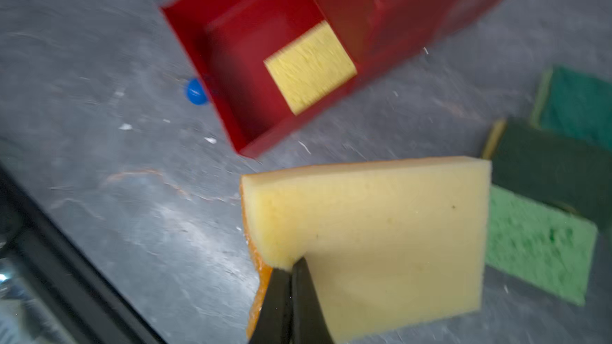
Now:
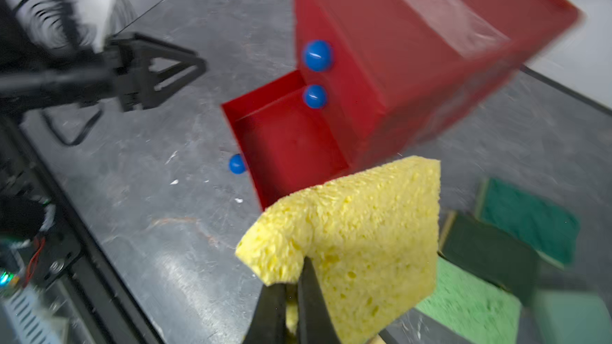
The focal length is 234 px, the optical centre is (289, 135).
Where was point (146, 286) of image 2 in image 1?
[108, 254]
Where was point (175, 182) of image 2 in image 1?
[127, 126]
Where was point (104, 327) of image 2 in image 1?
[68, 303]
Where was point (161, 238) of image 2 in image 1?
[119, 197]
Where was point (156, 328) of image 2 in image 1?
[128, 299]
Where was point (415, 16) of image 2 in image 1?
out of view
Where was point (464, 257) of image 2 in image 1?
[518, 178]
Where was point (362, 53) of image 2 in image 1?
out of view
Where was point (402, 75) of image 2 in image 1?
out of view
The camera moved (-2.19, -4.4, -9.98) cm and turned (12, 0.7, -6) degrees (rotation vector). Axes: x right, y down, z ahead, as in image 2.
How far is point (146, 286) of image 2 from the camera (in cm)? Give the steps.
Same point in image 1: (108, 254)
Lens distortion: small, but non-square pixels can throw off triangulation
Estimated depth ≈ 34.3 cm
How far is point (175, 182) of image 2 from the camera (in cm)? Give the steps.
Same point in image 1: (127, 126)
Lens distortion: small
With the camera's turn undone = (127, 126) rotated by (-12, -0.7, 6) degrees = (121, 158)
Disparity in x = 121 - 175 = -54 px
Pixels from centre = 121 - 289 = -168 px
Depth = (focal length × move right - pixels from centre × move ahead) / disparity = (234 × (-2.19) - (-168) × (-9.98)) / (-54) = (-512.46 - 1676.64) / (-54) = -2189.1 / (-54) = 40.5 cm
